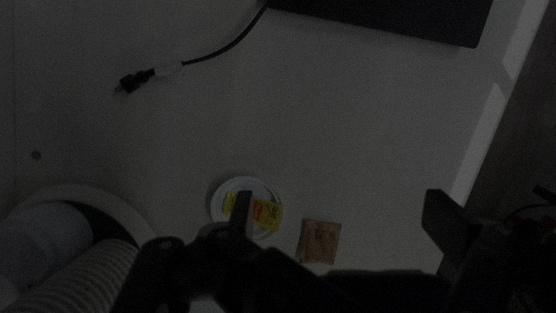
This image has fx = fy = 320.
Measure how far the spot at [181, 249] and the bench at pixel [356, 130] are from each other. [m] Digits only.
0.307
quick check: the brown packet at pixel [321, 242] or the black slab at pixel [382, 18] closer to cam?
black slab
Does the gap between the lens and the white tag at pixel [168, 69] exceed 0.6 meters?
Nope
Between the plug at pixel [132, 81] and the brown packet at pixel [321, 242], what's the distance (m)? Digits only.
0.306
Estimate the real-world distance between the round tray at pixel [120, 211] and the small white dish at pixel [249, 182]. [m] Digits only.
0.178
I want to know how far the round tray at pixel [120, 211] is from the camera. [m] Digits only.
0.419
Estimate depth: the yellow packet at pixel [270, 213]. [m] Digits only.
0.399
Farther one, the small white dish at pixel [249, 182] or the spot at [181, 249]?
small white dish at pixel [249, 182]
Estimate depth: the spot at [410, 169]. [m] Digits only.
0.386
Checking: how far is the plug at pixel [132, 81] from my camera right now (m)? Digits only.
0.378
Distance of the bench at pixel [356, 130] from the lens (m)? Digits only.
0.378
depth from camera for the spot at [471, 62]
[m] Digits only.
0.352
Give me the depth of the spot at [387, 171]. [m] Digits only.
0.388
